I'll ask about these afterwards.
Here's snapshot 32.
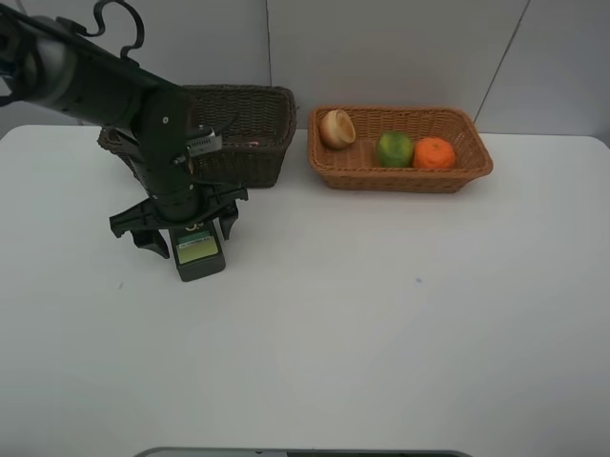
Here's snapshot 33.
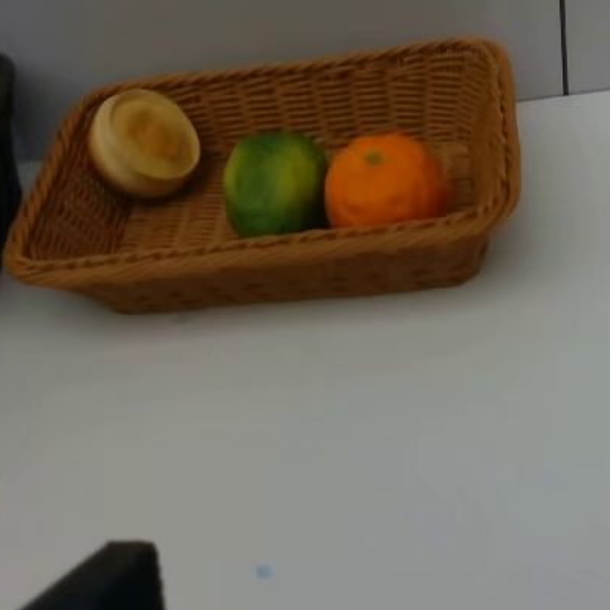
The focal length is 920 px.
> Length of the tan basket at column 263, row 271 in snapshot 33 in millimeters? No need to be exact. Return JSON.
{"estimate_mm": 302}
